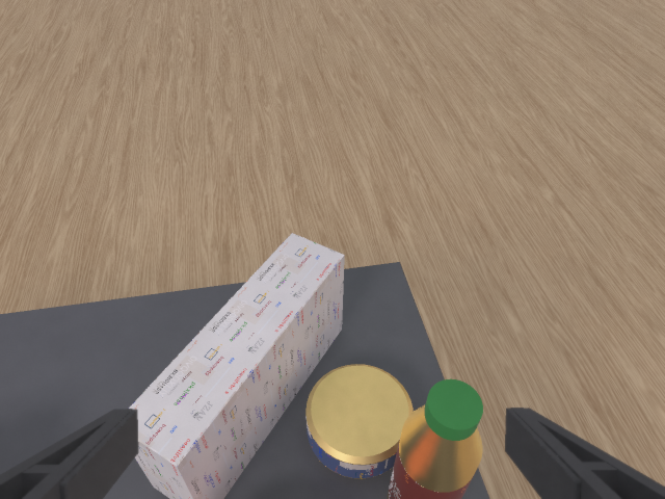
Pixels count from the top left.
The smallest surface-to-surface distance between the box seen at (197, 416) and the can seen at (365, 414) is 1.8 centimeters.
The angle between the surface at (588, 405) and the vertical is 90°.
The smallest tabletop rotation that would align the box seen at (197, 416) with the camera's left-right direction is 60°.
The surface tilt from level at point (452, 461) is 69°.
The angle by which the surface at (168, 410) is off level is 0°.
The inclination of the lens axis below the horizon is 45°.
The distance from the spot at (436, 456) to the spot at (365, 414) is 11.7 centimeters.
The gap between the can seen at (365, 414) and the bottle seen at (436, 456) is 0.6 centimeters.
